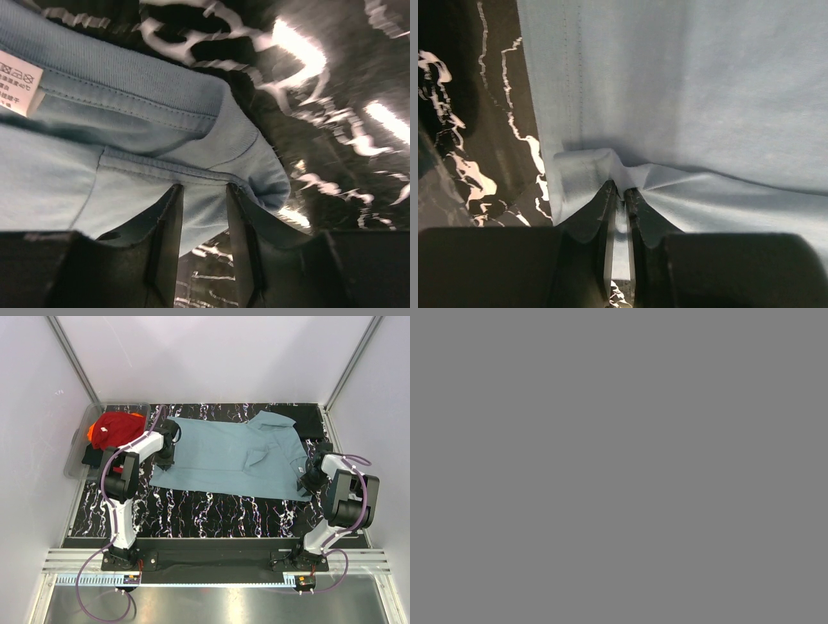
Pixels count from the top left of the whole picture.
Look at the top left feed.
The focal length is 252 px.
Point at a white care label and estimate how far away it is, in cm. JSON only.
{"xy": [19, 80], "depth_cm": 10.3}
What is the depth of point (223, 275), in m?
0.234
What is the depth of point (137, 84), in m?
0.107
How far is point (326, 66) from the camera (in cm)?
10.2
